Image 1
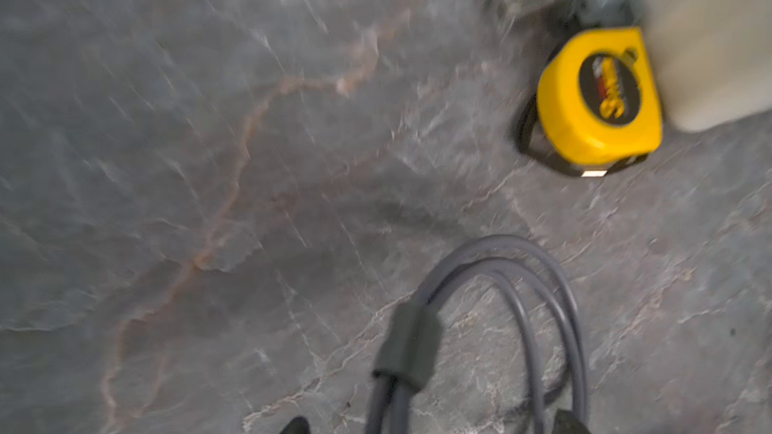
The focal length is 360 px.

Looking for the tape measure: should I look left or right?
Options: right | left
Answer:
right
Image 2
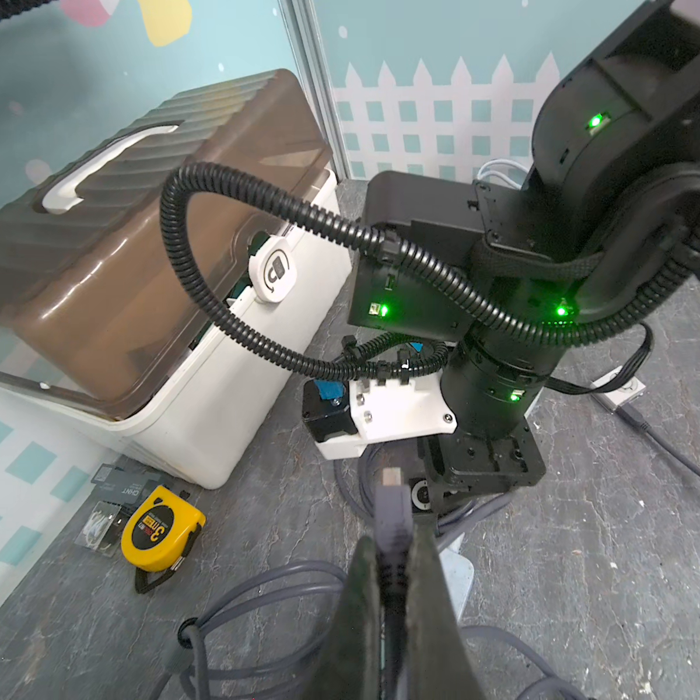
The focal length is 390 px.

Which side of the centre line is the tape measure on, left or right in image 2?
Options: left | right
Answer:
left
